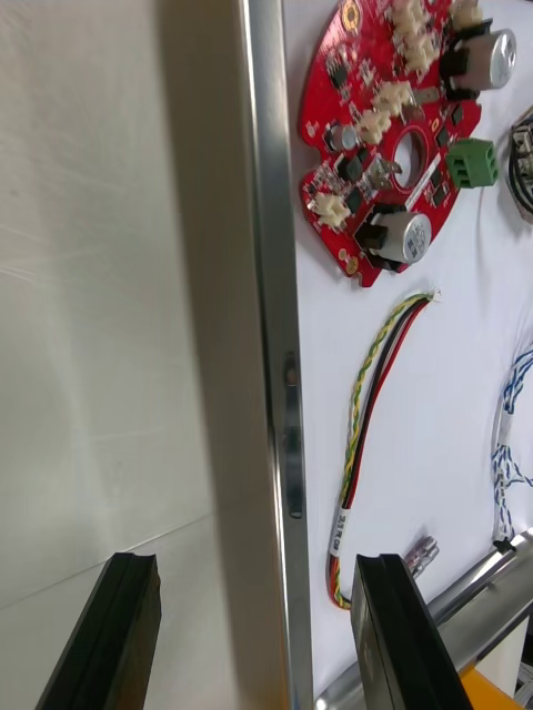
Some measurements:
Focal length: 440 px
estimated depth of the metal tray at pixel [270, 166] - 4.3 inches
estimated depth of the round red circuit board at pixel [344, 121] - 5.1 inches
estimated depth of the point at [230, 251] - 5.2 inches
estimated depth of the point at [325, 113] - 5.0 inches
